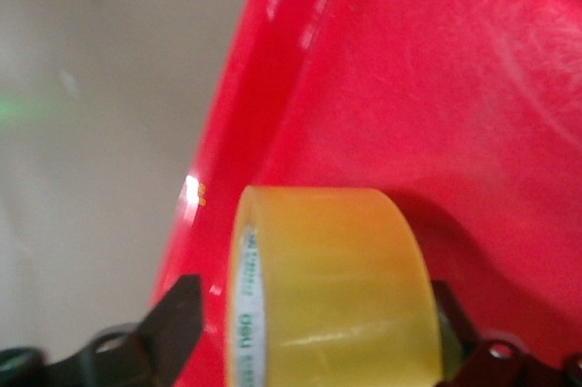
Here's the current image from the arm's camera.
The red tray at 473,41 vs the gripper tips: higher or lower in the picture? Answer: Higher
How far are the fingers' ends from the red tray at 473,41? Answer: About 11.0 cm
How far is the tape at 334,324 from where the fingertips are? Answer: About 4.6 cm
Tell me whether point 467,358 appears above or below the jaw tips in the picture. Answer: Below
